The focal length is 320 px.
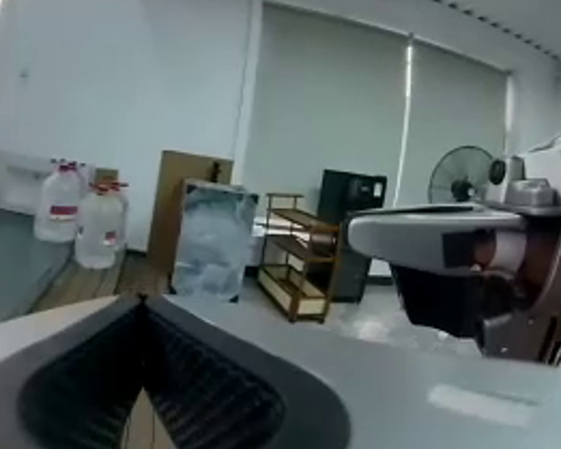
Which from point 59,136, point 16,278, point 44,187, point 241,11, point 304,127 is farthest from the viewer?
point 304,127

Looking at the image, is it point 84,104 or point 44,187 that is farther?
point 84,104

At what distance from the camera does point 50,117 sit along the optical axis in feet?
6.795

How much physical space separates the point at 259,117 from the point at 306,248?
1.169 meters

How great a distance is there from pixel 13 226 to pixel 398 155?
3.557 metres

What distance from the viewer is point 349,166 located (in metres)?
3.263

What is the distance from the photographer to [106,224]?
1791mm

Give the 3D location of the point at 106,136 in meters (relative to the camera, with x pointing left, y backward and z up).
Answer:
(1.370, -2.292, 0.691)

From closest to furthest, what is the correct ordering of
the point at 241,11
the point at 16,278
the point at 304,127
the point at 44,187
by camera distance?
the point at 16,278 < the point at 44,187 < the point at 241,11 < the point at 304,127

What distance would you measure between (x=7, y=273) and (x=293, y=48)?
2854 millimetres

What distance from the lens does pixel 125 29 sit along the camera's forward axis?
6.988 feet

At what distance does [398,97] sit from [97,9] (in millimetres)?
3033

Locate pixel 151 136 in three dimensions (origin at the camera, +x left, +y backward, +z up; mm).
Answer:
(1014, -2434, 705)

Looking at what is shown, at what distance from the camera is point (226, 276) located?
7.764 ft

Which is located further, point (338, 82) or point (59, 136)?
point (338, 82)

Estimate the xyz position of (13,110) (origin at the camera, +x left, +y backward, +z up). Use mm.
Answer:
(2137, -1929, 885)

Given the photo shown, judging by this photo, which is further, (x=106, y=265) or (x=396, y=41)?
(x=396, y=41)

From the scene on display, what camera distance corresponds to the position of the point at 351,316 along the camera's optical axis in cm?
269.3

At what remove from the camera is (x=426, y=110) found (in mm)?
3512

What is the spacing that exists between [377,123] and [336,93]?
1.767 ft

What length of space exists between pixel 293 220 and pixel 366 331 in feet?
3.137

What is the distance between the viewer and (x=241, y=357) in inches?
3.44

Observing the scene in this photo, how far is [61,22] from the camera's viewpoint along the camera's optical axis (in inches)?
74.85
